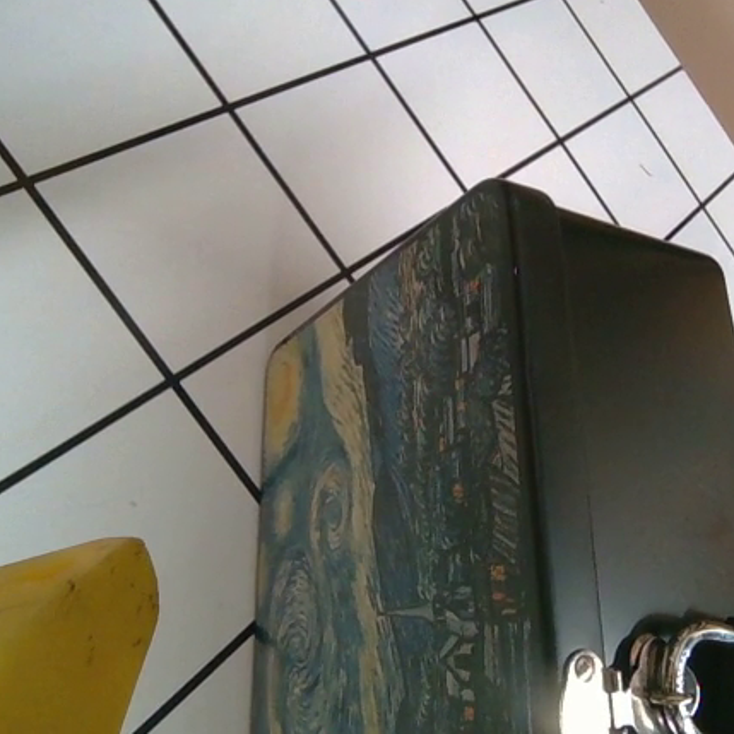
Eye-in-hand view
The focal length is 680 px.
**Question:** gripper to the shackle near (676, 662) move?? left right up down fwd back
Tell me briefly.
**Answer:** 4.6 cm right, 5.6 cm down and 2.9 cm forward in the hand's frame.

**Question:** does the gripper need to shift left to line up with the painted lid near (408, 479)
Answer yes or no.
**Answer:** Yes

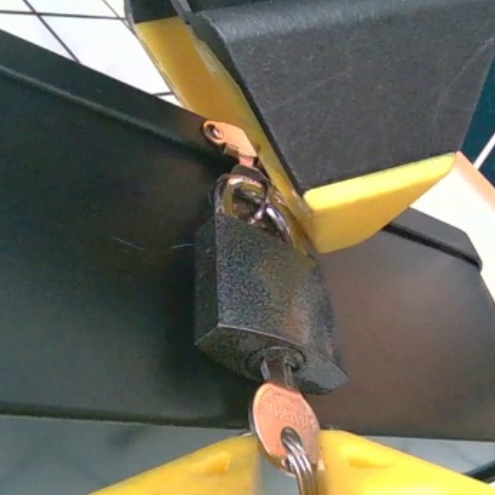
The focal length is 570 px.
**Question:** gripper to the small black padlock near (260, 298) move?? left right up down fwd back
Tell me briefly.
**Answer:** 0.5 cm left, 1.7 cm up and 2.4 cm forward in the hand's frame.

